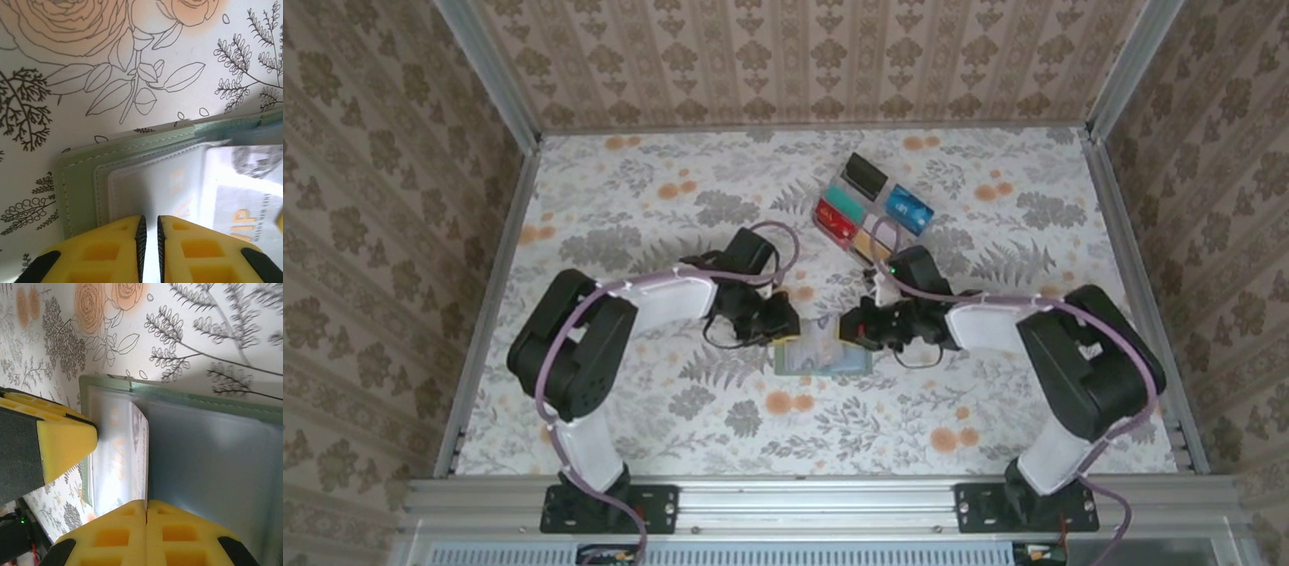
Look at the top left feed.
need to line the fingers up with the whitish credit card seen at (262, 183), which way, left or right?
Right.
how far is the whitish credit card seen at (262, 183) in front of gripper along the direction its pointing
About 0.7in.
